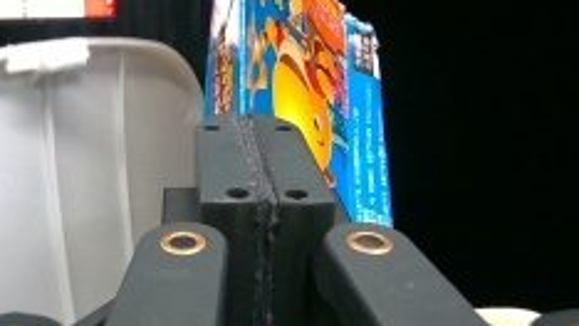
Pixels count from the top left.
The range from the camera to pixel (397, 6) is 1.43 metres.
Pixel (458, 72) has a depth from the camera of 1.32 metres.
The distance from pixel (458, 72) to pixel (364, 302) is 1.33 metres.
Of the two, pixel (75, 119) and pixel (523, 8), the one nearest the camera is pixel (75, 119).
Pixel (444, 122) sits 1.36 metres from the camera.
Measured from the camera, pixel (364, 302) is 0.07 metres away.
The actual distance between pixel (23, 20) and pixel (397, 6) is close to 1.25 metres.
